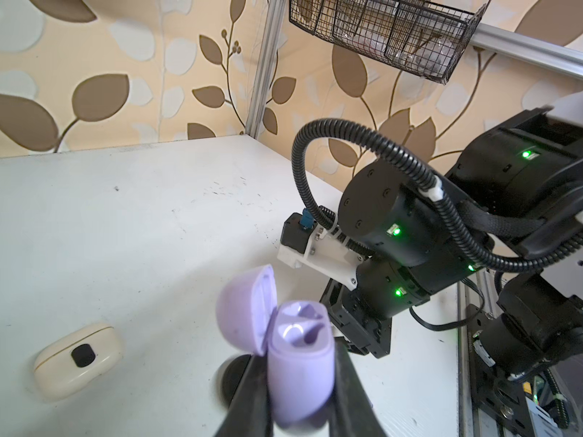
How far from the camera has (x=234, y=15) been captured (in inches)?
24.29

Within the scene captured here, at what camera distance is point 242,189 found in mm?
536

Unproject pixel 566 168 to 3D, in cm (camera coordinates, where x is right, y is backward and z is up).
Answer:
(16.3, -13.7, 2.7)

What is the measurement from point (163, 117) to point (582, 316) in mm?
784

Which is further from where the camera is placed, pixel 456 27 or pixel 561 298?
pixel 456 27

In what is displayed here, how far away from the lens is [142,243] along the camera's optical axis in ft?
1.136

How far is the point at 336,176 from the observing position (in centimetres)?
76.3

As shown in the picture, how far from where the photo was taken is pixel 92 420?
198mm

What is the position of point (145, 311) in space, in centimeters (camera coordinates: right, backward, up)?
(-15.9, -27.6, -9.5)

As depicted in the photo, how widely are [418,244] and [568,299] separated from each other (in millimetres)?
263

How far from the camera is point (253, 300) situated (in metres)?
0.078

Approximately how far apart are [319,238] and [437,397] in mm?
247

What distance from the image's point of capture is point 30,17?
37.1cm

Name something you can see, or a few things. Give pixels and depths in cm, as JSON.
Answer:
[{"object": "shut cream case", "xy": [77, 359], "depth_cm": 20.5}, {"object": "lavender charging case", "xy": [300, 378], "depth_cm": 6.6}]

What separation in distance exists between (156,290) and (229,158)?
40.3 centimetres

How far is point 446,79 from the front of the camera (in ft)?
1.616

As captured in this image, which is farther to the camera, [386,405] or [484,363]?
[484,363]

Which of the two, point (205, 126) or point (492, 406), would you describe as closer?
point (492, 406)
